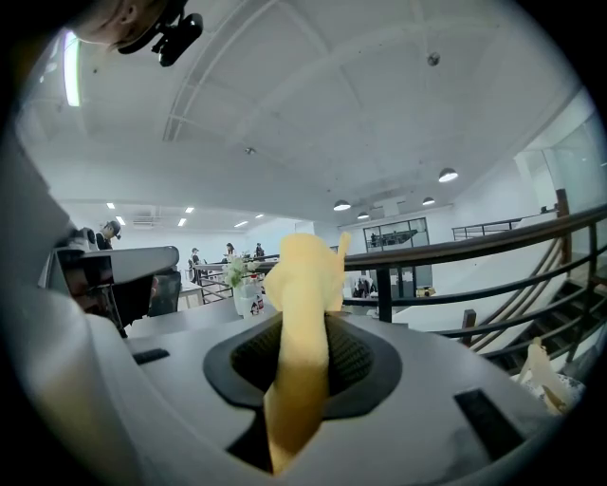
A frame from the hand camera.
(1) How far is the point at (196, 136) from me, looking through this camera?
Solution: 208cm
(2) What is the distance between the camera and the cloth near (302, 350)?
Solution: 7cm
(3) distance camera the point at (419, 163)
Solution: 343cm
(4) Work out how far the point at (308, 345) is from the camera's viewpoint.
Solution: 8cm
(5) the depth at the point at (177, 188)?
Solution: 216cm
